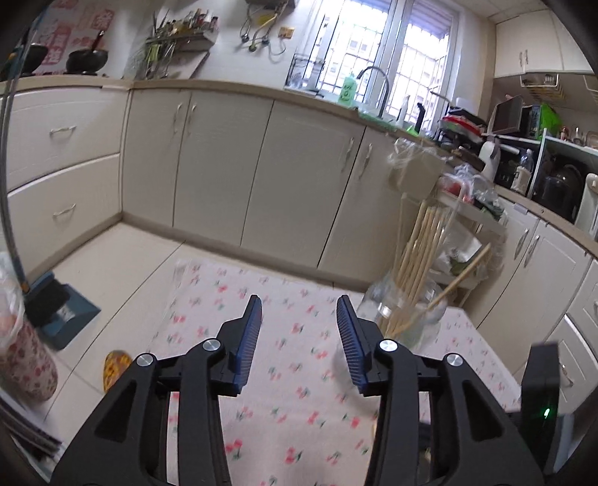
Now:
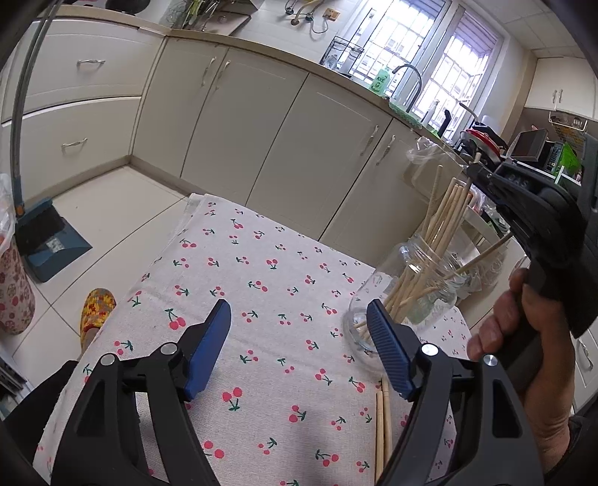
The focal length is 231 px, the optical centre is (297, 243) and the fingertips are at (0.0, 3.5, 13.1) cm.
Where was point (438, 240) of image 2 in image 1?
[418, 266]
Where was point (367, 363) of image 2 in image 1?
[360, 399]
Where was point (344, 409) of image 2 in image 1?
[339, 445]
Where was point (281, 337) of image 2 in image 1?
[273, 389]
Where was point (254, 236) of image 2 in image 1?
[239, 295]
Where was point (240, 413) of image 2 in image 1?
[241, 460]
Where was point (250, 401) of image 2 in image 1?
[249, 450]
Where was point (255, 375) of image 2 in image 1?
[252, 427]
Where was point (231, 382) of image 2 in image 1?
[231, 436]
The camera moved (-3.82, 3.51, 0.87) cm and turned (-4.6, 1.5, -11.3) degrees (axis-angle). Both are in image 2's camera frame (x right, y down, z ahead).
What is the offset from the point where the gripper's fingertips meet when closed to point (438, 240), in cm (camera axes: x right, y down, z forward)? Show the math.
Same point in image 1: (418, 266)
Lens distortion: too large to triangulate
Depth by eye: about 18.8 cm
Right of the camera: about 13.3 cm
Down from the camera: about -0.3 cm
Offset = (right, down, depth) - fingertips = (13.3, -0.3, 18.8) - (0.0, 3.5, 13.1) = (13.3, -3.8, 5.7) cm
Between the fingers? no
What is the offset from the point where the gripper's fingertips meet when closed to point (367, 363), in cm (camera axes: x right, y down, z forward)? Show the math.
Same point in image 1: (360, 399)
Lens distortion: large, but it has little effect on this depth
With the camera's turn undone = (360, 399) rotated by (4.6, -1.5, 11.3) degrees = (322, 381)
Shift in x = 322 - 367 = -45 px
Pixels from centre = 322 - 297 = 25 px
Depth = (focal length * move right - pixels from centre * move ahead) / shift = (231 * (-3.82) - 25 * 0.87) / (-45) = (-882.42 - 21.75) / (-45) = -904.17 / (-45) = 20.1 cm
Right of the camera: about 7.0 cm
Down from the camera: about 12.0 cm
Offset = (right, down, depth) - fingertips = (7.0, 12.0, 20.1) - (0.0, 3.5, 13.1) = (7.0, 8.5, 7.0) cm
Between the fingers? no
